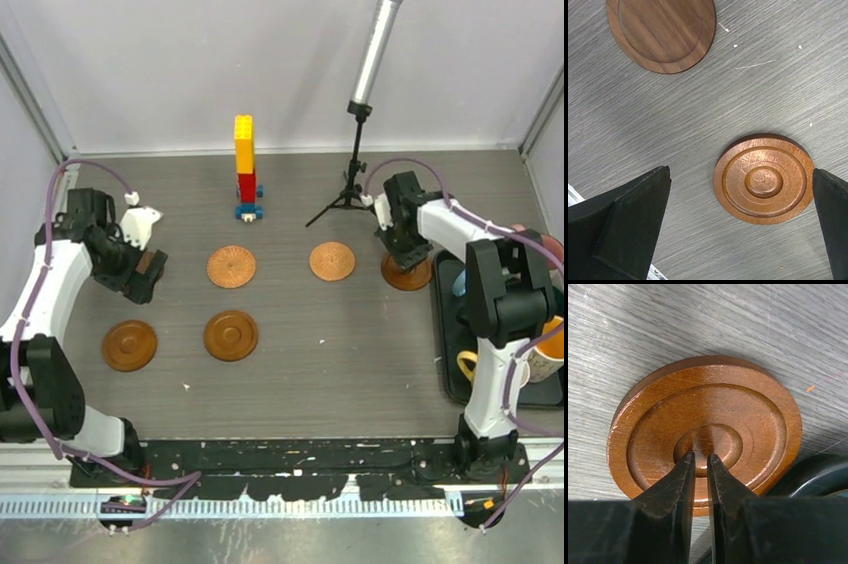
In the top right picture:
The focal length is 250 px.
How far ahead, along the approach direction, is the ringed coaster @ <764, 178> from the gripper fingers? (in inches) approx. 2.3 inches
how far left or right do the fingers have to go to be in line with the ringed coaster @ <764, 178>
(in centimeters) 2.3 centimeters right
